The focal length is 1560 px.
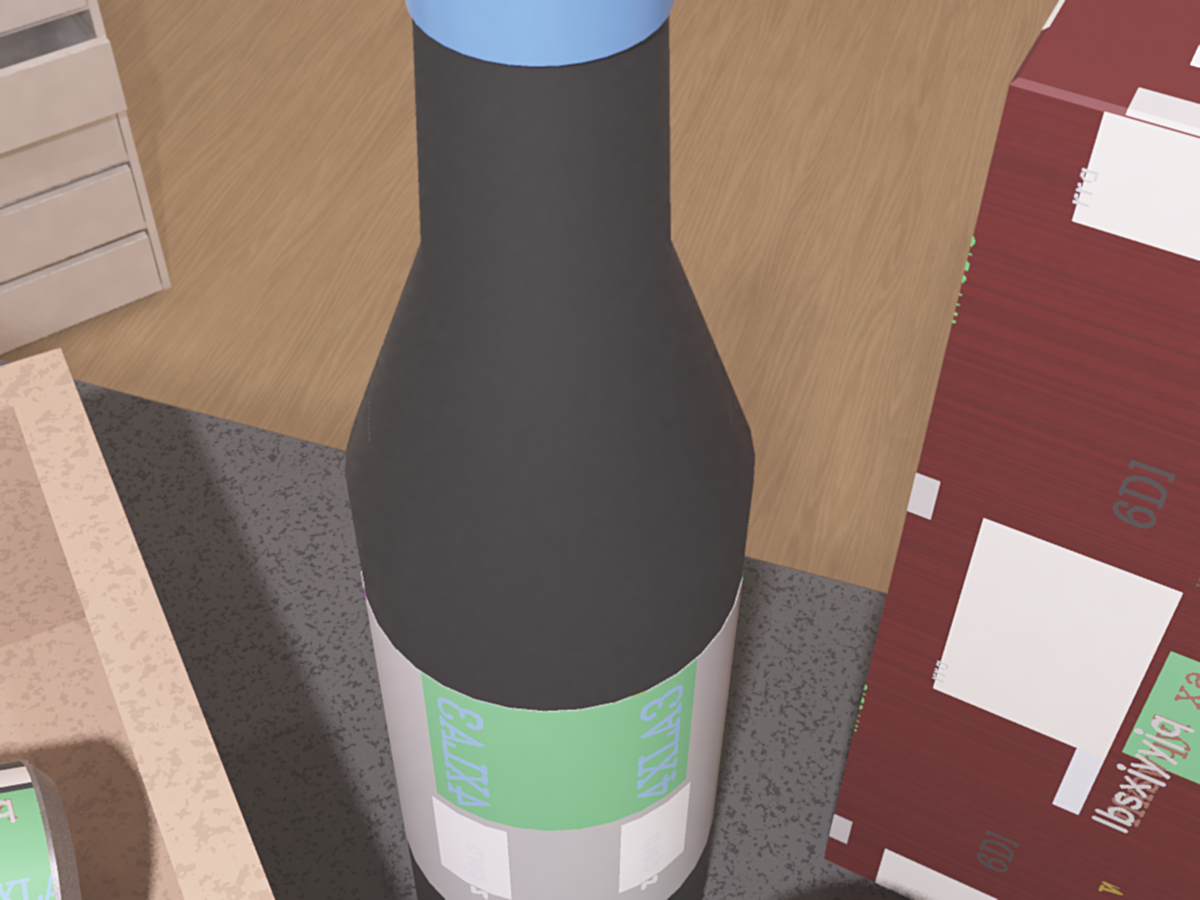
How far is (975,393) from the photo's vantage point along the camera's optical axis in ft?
0.74

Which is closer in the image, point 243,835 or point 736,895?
point 243,835

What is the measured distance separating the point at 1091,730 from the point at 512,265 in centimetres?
14.2

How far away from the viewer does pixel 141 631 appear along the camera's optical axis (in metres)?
0.28

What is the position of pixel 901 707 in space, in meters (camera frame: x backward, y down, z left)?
(-0.285, 0.047, -0.055)

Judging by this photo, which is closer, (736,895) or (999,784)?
(999,784)

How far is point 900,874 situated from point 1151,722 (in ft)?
0.28

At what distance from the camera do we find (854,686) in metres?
0.36

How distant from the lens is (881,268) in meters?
1.88

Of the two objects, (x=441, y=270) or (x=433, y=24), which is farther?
(x=441, y=270)

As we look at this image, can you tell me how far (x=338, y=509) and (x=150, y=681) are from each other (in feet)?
0.42

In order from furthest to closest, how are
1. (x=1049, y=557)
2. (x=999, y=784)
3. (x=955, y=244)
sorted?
(x=955, y=244) > (x=999, y=784) > (x=1049, y=557)

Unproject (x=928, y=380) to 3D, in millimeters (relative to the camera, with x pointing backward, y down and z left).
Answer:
(-1749, -78, -369)

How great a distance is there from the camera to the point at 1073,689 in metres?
0.26

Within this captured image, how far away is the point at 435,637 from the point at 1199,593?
0.11m

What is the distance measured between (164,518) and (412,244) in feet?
5.02

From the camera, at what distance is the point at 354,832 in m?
0.34

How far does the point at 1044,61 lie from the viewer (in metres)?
0.19

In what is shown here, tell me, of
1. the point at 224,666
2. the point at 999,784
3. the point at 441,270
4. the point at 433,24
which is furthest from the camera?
the point at 224,666

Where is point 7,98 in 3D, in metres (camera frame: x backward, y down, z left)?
(-1.503, -0.340, 0.572)

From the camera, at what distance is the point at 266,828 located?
339mm

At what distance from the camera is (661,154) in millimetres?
182
